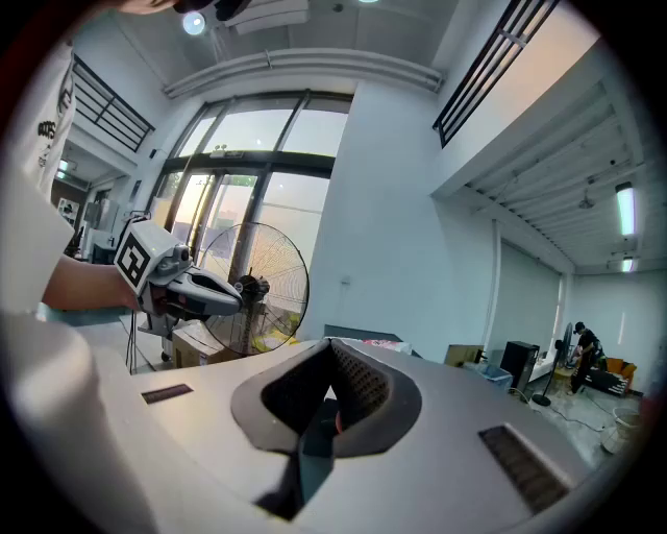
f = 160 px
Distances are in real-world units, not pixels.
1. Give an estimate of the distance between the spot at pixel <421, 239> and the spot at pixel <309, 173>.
159 cm
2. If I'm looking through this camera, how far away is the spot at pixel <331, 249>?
152 cm
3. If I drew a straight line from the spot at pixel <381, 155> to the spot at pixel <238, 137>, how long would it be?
220 cm
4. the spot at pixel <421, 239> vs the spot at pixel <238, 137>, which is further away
The spot at pixel <238, 137>
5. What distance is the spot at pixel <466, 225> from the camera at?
157 cm
